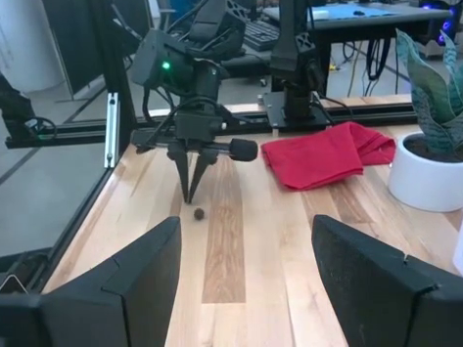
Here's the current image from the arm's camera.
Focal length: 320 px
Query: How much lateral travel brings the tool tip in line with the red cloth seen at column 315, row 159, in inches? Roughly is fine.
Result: 6 in to the right, approximately.
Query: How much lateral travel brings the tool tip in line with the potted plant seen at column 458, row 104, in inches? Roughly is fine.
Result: 11 in to the right, approximately.
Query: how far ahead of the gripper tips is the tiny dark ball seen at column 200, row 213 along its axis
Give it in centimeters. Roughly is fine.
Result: Close to 31 cm.
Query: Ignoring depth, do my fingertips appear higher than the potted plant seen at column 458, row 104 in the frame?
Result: No.
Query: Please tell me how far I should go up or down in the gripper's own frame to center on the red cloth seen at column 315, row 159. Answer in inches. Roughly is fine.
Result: The up/down offset of the red cloth seen at column 315, row 159 from the tool axis, in the gripper's own frame, is 4 in down.
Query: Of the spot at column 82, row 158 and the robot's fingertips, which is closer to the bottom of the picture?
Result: The robot's fingertips are closer to the bottom edge than the spot at column 82, row 158.
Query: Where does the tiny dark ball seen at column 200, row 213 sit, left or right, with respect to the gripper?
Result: Going by the photo, left.
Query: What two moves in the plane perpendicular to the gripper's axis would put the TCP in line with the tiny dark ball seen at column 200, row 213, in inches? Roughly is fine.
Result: Shift 1 in to the left and 6 in down.
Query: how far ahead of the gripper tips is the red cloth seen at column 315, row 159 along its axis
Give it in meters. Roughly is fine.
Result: 0.40 m from the fingertips.
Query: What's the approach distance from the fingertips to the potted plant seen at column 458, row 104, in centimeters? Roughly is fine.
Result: Roughly 29 cm ahead of the tips.
